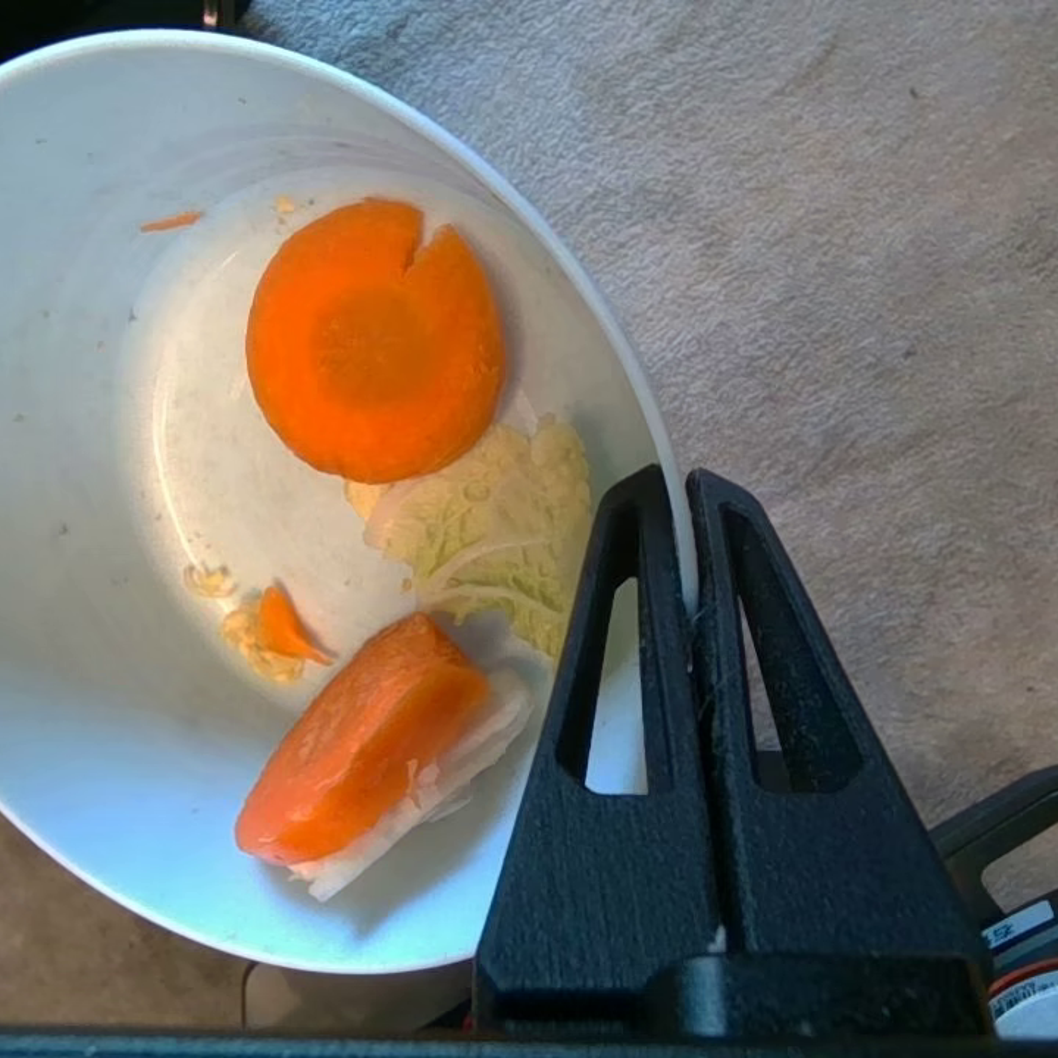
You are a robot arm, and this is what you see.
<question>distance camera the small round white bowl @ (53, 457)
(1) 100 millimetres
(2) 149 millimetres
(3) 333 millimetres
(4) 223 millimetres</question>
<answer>(2) 149 millimetres</answer>
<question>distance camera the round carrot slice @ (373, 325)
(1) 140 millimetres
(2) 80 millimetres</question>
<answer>(1) 140 millimetres</answer>
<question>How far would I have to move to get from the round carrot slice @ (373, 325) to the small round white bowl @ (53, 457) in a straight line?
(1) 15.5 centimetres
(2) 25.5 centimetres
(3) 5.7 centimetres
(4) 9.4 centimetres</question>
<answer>(3) 5.7 centimetres</answer>
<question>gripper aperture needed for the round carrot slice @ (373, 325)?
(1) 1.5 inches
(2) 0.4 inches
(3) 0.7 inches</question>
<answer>(1) 1.5 inches</answer>
